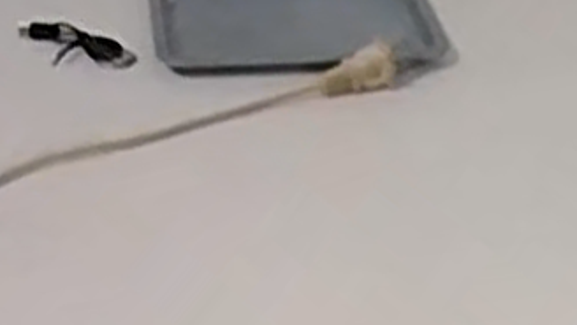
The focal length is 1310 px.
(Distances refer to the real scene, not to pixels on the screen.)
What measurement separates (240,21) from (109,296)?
0.634 ft

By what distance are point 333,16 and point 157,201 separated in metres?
0.20

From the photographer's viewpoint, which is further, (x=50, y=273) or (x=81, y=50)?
(x=81, y=50)

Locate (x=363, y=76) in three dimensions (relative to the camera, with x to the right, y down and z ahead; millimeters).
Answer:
(41, -47, 712)

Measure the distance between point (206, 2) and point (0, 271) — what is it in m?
0.24

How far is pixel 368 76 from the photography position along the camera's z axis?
28.07 inches

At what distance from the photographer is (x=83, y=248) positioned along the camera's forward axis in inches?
25.65

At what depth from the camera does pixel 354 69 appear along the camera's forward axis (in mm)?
709

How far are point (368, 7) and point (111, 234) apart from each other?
237 millimetres

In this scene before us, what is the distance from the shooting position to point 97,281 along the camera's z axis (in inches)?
26.30

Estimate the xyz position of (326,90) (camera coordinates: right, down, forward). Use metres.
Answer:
(0.021, -0.039, 0.710)

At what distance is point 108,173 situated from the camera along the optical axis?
0.65 metres

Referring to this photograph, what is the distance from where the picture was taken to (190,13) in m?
0.78

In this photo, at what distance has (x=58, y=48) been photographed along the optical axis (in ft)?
2.43

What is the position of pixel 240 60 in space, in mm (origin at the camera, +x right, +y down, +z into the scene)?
(-27, -58, 741)

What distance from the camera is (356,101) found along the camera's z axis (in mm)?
709

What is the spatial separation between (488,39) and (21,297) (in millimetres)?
312

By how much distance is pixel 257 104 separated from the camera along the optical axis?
2.274ft

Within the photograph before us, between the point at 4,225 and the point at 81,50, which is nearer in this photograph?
the point at 4,225

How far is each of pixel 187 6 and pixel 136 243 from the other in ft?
0.60

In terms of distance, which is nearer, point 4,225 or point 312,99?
point 4,225
